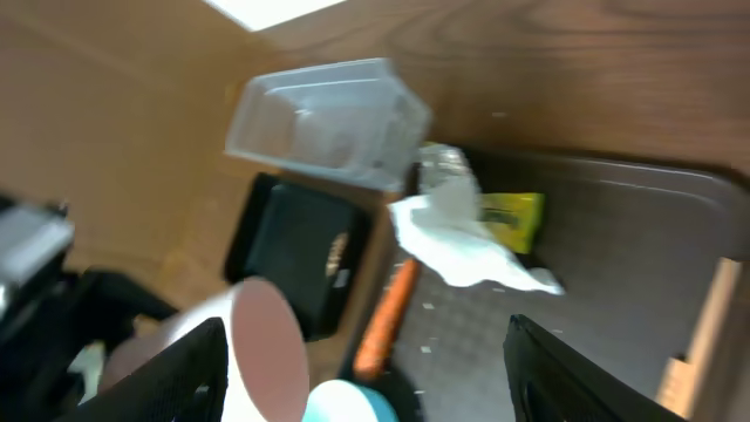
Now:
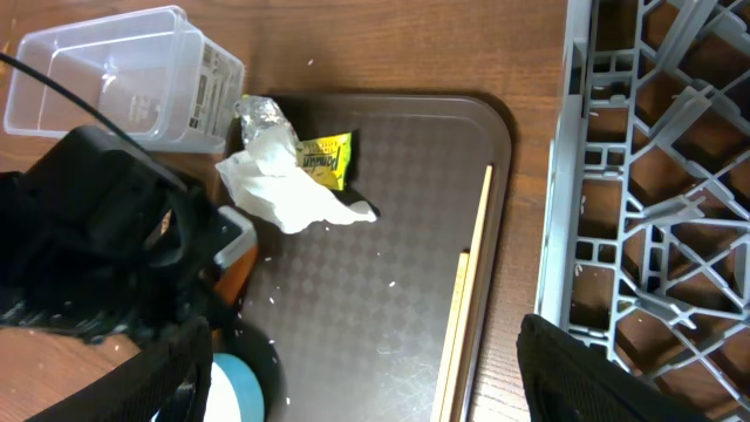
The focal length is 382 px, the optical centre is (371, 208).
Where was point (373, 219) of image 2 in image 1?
[556, 292]
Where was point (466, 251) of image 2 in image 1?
[681, 358]
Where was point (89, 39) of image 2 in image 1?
[301, 82]
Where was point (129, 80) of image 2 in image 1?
[322, 116]
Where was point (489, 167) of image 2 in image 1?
[730, 261]
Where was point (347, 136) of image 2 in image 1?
[537, 197]
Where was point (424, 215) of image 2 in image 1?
[625, 301]
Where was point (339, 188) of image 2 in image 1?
[522, 250]
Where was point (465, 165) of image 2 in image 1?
[692, 253]
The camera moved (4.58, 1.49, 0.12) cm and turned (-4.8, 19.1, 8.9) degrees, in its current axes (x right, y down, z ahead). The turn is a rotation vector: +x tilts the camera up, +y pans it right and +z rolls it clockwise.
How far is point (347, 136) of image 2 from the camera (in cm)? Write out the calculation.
Match in image 1: (537, 197)
Lens distortion: small
Without the rotation = (537, 197) rotated by (4.8, -19.1, -8.9) degrees = (396, 153)
Shift in x = 396 - 347 = 49 px
Pixels from centre = 396 - 371 = 25 px
Depth = (focal length · move right - pixels from centre · move ahead) / shift = (382 · 4.58 - 25 · 0.12) / 49 = (1749.56 - 3) / 49 = 1746.56 / 49 = 35.6 cm
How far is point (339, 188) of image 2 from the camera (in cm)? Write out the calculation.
Match in image 1: (522, 250)
Lens distortion: small
Without the rotation = (522, 250) rotated by (4.8, -19.1, -8.9) degrees = (389, 203)
Shift in x = 389 - 339 = 50 px
Pixels from centre = 389 - 371 = 18 px
Depth = (focal length · move right - pixels from centre · move ahead) / shift = (382 · 4.58 - 18 · 0.12) / 50 = (1749.56 - 2.16) / 50 = 1747.4 / 50 = 34.9 cm
